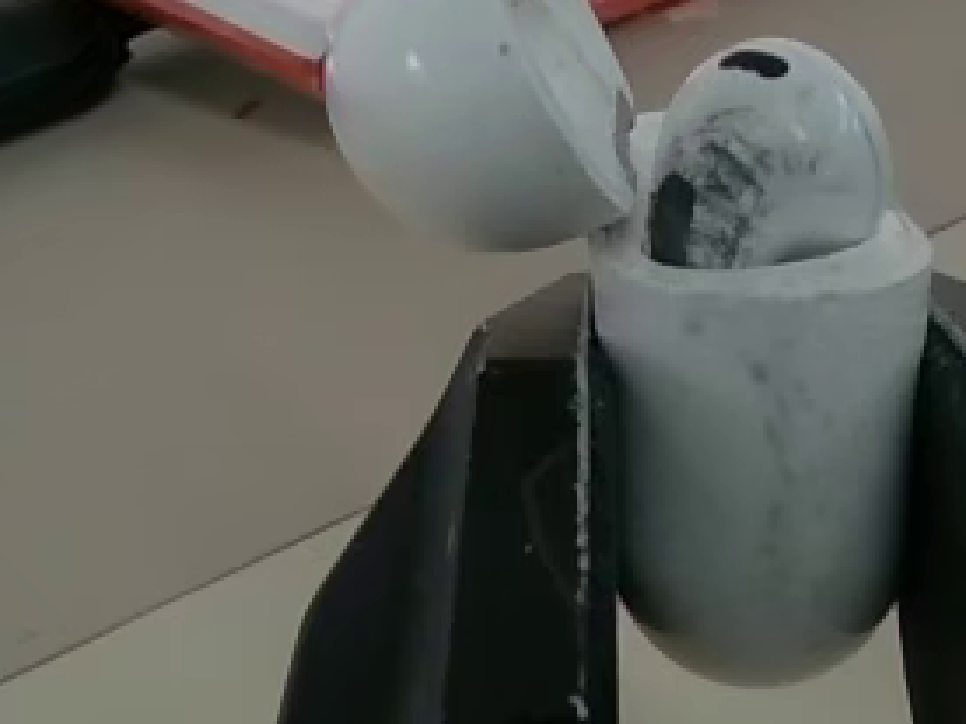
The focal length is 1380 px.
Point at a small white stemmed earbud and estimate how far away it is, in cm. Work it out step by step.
Location: (768, 176)
Endpoints: (656, 153), (887, 153)
Span in pixels = 887 - 656 = 231 px
Real span: about 1.4 cm
Depth = focal length * real span / span in pixels = 1380 * 1.4 / 231 = 8.4 cm
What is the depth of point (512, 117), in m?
0.08
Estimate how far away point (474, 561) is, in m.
0.07
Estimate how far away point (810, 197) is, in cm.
7.8
